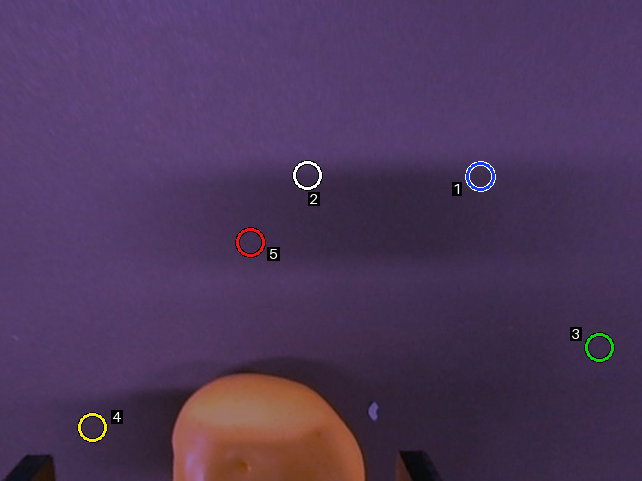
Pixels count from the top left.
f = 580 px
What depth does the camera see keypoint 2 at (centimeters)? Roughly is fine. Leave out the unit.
18
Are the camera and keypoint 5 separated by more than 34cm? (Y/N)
N
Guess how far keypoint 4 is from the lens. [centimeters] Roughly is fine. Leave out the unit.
19
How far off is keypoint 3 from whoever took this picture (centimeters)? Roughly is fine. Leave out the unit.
20
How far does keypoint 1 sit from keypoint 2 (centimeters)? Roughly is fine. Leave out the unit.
5
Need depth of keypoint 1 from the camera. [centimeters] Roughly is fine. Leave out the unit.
19
